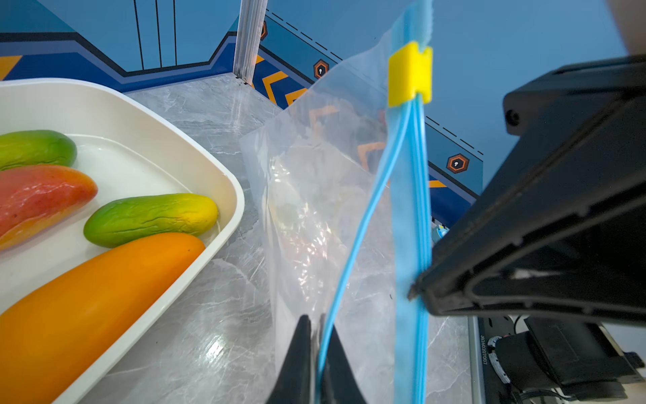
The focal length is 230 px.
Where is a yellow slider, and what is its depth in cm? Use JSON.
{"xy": [409, 72], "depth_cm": 6.9}
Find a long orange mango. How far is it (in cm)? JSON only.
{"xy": [86, 297], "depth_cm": 17.0}
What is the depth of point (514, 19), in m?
0.386
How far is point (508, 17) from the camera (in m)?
0.389
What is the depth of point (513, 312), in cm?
7.7
